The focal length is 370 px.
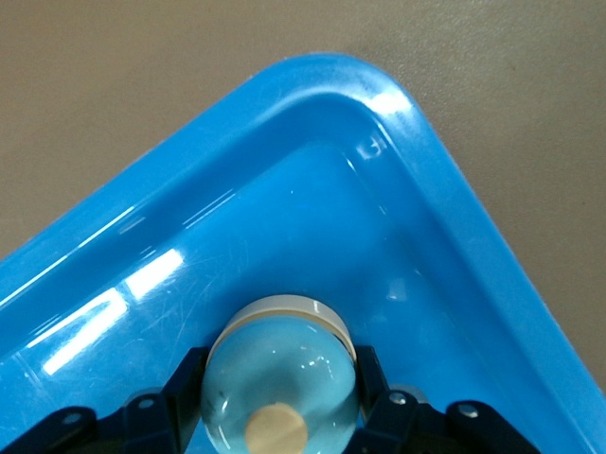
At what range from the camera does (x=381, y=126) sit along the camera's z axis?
11.6 cm

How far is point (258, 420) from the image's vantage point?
11.6 cm

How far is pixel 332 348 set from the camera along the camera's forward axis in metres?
0.127

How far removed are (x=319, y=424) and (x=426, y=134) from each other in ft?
0.329

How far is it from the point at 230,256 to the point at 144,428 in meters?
0.068

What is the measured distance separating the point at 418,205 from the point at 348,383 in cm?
6.6

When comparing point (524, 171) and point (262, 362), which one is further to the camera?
point (524, 171)

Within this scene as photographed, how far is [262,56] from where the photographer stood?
14.4 centimetres

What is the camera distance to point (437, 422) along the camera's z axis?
10.7 cm

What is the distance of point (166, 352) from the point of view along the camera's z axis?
0.154m

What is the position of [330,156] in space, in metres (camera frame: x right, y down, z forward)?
(0.010, -0.028, 0.144)

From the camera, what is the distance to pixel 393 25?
0.467ft

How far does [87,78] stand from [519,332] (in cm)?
18.8

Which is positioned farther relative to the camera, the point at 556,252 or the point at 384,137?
the point at 556,252

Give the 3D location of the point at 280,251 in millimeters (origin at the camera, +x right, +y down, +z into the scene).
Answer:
(-10, 9, 149)

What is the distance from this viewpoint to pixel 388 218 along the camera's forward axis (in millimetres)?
146

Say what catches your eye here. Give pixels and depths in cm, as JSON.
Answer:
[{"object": "tray", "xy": [492, 255], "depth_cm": 11.9}, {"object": "bell", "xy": [281, 374], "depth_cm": 12.1}]
